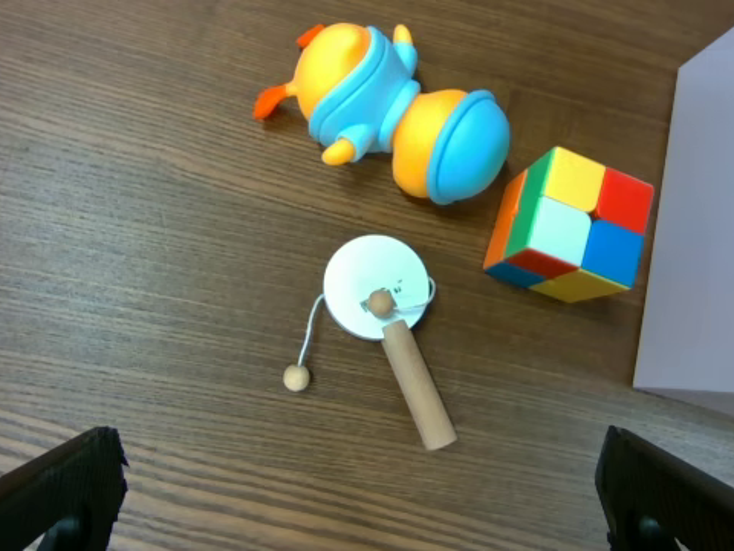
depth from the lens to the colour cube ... 20.9 cm
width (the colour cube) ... 6.5 cm
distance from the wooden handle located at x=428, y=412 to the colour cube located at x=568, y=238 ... 9.6 cm
